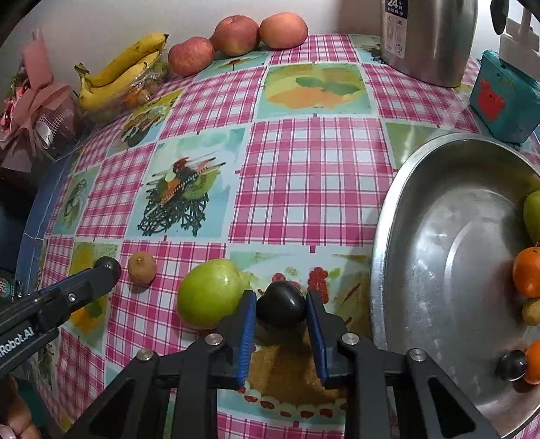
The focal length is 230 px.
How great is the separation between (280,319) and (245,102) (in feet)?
0.711

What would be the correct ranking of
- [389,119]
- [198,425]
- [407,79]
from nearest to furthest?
[198,425], [389,119], [407,79]

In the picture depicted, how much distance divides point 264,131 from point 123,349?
0.236m

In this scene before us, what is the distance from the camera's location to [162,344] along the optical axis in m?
0.140

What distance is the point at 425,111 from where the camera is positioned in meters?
0.169

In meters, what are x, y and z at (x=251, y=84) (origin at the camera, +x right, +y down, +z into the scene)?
(-0.024, -0.163, 0.238)

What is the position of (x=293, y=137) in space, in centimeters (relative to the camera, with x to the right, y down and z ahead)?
(2.0, -7.2, 18.7)

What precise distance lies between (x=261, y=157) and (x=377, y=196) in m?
0.097

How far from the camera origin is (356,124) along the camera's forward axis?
178 millimetres

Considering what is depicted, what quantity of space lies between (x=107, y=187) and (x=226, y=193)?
0.616 feet

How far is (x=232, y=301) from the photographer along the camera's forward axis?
115 mm

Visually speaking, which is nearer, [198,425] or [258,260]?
[198,425]

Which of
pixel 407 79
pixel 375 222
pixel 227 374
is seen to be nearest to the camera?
pixel 227 374

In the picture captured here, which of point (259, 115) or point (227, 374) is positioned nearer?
point (227, 374)

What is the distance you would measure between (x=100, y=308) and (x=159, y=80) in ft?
1.189

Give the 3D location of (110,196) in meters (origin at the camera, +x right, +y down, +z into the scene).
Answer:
(-0.197, -0.033, 0.228)

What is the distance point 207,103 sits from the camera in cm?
24.3

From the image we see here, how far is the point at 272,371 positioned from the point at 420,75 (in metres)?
0.334

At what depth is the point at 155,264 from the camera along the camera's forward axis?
0.158m

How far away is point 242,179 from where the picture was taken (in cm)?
18.0

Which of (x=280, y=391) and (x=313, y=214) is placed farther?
(x=313, y=214)

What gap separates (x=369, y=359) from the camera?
0.192 ft

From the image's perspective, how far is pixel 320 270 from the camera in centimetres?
13.7
